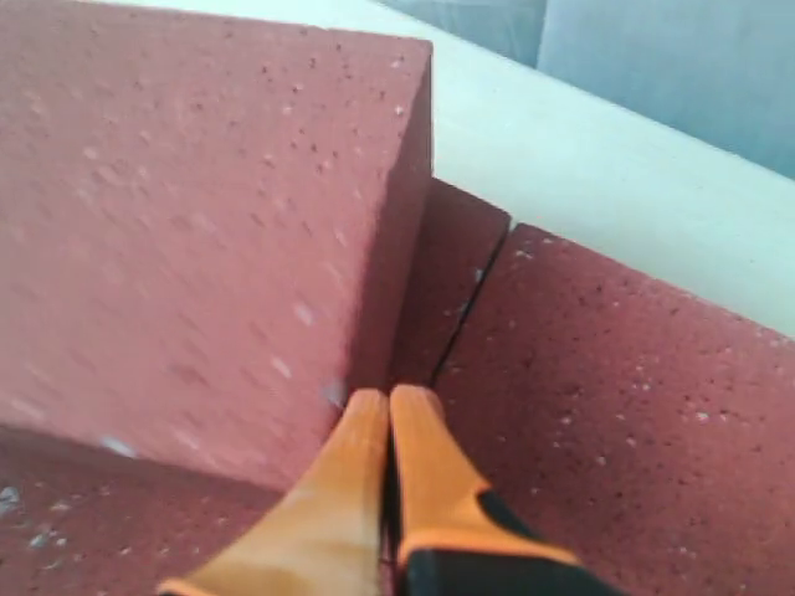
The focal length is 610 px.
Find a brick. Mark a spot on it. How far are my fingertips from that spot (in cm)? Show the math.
Where the fingertips would meet: at (392, 434), depth ≈ 12.0 cm
Brick: at (622, 406), depth ≈ 18.9 cm
Ahead = object depth − fingertip depth = 18.9 − 12.0 = 6.9 cm
Right of the fingertips ≈ 7.0 cm
Down from the fingertips ≈ 1.0 cm
Straight-line distance = √(ahead² + right² + down²) = √(6.9² + 7.0² + 1.0²) = 9.9 cm
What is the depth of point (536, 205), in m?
0.257
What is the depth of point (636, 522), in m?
0.182
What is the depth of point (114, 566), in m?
0.196
